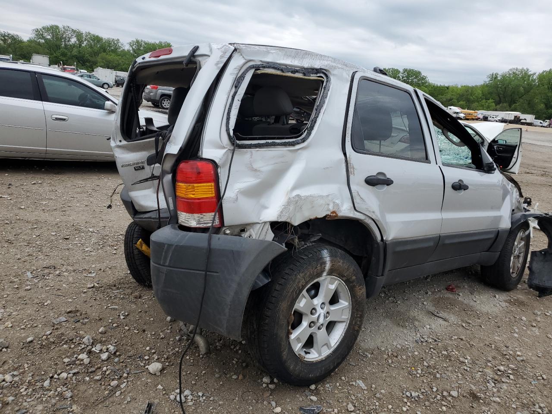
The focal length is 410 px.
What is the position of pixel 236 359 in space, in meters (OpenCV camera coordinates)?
(-0.26, 0.99, 2.64)

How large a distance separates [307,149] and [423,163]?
1101 mm

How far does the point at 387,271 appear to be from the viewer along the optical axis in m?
2.80

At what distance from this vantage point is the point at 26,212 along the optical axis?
5.12 m

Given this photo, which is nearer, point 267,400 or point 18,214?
point 267,400

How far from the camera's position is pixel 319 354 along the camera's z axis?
241 cm

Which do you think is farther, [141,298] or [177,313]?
[141,298]

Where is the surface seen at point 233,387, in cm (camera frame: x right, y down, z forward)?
(-25, 106, 240)

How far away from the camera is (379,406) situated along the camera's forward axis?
2338 mm

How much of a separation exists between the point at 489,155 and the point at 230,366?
10.3 feet

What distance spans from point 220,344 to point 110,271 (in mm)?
1594

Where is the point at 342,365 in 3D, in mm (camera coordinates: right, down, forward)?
(442, 1047, 2691)

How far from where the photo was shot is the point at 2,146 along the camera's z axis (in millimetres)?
6305

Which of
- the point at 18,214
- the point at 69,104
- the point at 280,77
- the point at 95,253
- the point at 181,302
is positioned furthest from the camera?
the point at 69,104

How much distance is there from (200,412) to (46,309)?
5.36 ft

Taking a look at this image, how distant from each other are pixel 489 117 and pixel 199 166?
2856 inches

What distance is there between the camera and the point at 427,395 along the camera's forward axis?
8.07ft

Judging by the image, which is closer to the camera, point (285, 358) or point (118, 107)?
point (285, 358)

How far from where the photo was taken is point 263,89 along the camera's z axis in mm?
2586

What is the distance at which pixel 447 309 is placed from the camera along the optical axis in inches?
141

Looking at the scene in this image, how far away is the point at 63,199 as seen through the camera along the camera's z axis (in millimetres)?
5762

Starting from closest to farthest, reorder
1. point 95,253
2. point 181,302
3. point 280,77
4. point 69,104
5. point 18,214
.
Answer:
1. point 181,302
2. point 280,77
3. point 95,253
4. point 18,214
5. point 69,104

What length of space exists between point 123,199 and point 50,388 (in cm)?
133
